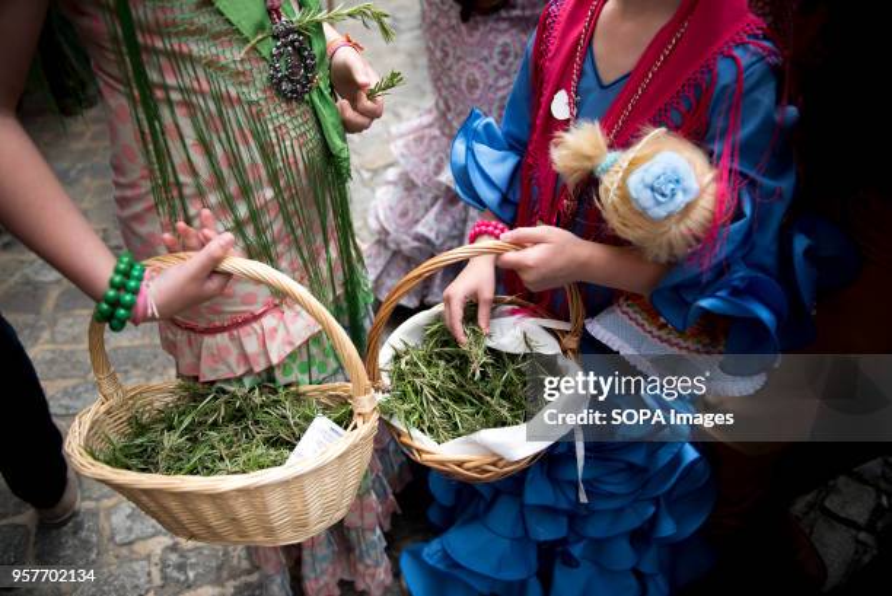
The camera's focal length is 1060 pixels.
Give me the range from the camera to the wicker basket at (235, 494).
(A) 1.2 m
(B) 0.4 m
(C) 0.7 m
(A) 1.2 m
Give me the width of the wicker basket at (235, 494), please.
(A) 0.4 m
(B) 0.5 m
(A) 0.4 m
what depth is the white paper card at (317, 439) at
(A) 1.3 m
(B) 0.8 m
(A) 1.3 m
